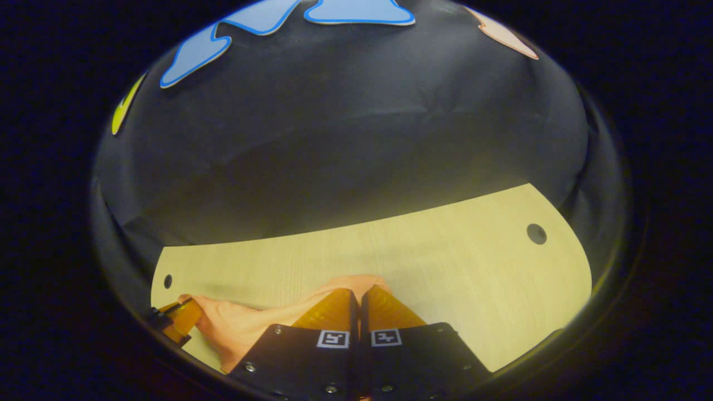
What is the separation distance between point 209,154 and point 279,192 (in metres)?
0.134

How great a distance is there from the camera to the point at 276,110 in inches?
6.67

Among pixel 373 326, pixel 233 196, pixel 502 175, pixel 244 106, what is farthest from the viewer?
pixel 502 175

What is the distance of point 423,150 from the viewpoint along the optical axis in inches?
9.12

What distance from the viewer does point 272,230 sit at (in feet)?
1.004

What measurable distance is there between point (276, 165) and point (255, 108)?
9.4cm

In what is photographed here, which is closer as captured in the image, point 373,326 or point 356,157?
point 373,326

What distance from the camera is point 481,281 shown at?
182 mm

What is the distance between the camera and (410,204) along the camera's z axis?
30.2 centimetres

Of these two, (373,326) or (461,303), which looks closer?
(373,326)

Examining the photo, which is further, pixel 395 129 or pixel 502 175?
pixel 502 175

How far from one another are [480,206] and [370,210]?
0.219 meters

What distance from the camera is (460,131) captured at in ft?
0.692

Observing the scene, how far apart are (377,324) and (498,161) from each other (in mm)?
348

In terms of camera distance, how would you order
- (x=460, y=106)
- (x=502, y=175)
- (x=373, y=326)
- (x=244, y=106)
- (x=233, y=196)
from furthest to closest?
(x=502, y=175), (x=233, y=196), (x=460, y=106), (x=244, y=106), (x=373, y=326)

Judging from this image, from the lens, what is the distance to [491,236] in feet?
0.769

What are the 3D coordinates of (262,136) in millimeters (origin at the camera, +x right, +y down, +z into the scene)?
(-121, -99, 189)

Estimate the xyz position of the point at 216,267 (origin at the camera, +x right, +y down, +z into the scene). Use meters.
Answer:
(-0.291, 0.147, 0.265)

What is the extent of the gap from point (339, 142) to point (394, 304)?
0.205 m

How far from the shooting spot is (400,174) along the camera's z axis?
0.257 metres

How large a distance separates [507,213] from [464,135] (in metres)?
0.197

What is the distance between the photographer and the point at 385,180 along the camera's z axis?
0.860 feet

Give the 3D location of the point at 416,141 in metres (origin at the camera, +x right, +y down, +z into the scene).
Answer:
(0.082, -0.099, 0.222)
